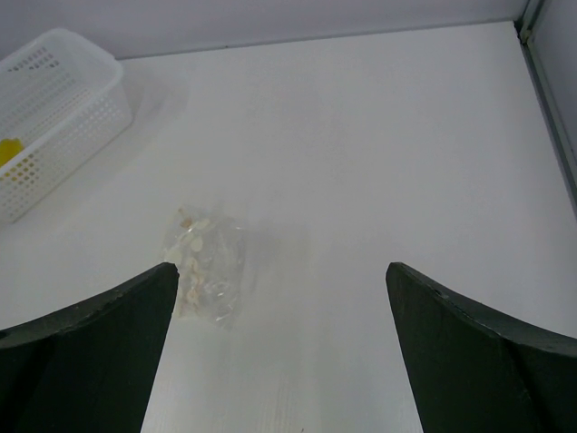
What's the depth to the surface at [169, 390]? 0.415 meters
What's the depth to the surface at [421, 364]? 0.110 meters
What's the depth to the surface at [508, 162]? 0.481 meters
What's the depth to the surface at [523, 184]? 0.462 meters
